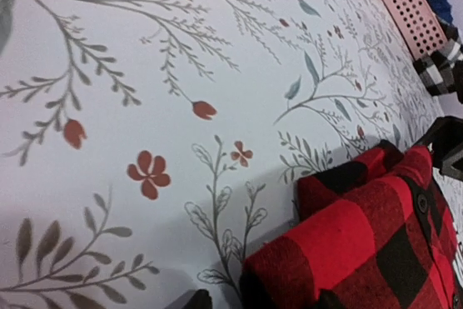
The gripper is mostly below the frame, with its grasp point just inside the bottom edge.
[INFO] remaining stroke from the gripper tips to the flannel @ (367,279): 0.015 m.
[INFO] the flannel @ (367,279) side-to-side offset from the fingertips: 0.045 m right.
